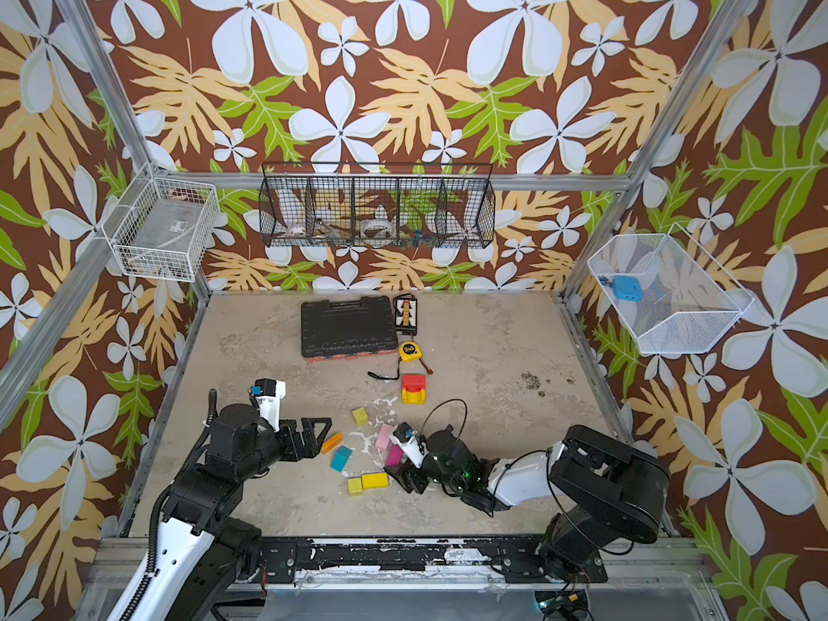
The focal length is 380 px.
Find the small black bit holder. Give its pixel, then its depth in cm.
(405, 309), 116.1 cm
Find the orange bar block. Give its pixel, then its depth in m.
(336, 441), 0.895 m
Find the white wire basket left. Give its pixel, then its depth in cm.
(161, 227), 87.3 cm
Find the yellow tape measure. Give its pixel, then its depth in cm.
(410, 351), 104.9 cm
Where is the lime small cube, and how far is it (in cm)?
(355, 485), 83.5 cm
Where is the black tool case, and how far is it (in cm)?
(365, 327), 108.8 cm
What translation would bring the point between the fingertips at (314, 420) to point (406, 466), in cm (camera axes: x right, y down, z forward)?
18.4, 10.5, 4.8
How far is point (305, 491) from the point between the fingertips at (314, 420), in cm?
21.8
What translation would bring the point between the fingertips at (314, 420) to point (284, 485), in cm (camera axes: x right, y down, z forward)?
-8.4, 17.3, 11.3
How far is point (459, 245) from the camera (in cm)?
111.1
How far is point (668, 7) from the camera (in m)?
0.704
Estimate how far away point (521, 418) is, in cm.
95.7
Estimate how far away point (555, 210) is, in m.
1.029
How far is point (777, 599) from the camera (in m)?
0.614
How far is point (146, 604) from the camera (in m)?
0.438
